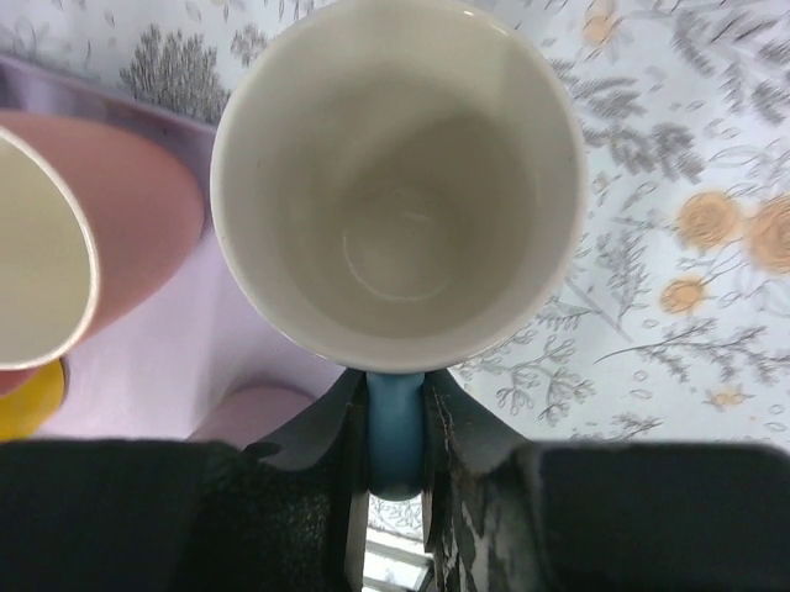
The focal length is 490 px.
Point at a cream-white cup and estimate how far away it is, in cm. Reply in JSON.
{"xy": [399, 184], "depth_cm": 16.8}
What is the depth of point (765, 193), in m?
0.229
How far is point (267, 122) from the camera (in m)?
0.113
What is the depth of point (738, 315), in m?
0.248
